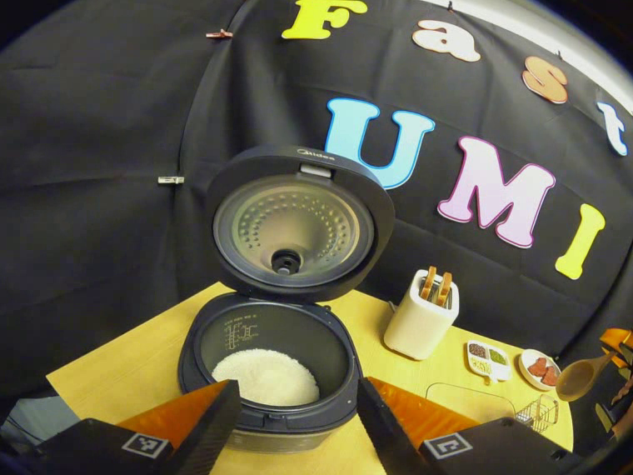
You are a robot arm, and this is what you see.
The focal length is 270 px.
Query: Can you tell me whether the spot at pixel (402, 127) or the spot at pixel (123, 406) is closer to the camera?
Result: the spot at pixel (123, 406)
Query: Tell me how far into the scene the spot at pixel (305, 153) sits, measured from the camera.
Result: 0.255 metres
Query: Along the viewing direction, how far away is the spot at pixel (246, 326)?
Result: 0.384 metres
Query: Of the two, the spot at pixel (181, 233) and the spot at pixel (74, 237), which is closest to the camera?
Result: the spot at pixel (74, 237)
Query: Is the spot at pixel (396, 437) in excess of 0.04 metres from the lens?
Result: yes
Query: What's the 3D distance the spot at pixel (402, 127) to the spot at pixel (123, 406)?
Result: 0.994 metres
